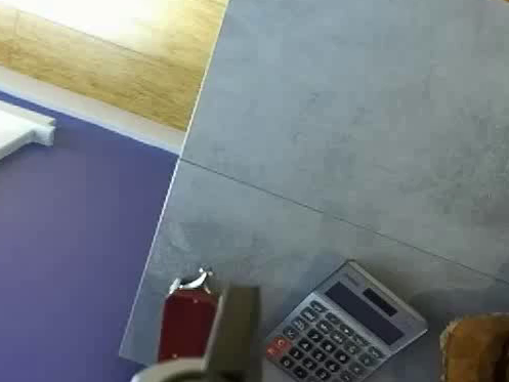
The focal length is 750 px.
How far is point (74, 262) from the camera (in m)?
0.960
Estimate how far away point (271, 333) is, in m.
0.713
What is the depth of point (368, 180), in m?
0.657
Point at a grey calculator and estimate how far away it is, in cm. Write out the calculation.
Location: (353, 324)
Edge pixels: (305, 297), (377, 369)
Span in the image = √((377 - 305)² + (369 - 297)²) = 102 px
True span ≈ 9.9 cm
Depth = focal length × true span / span in the image = 750 × 9.9 / 102 = 72.8 cm
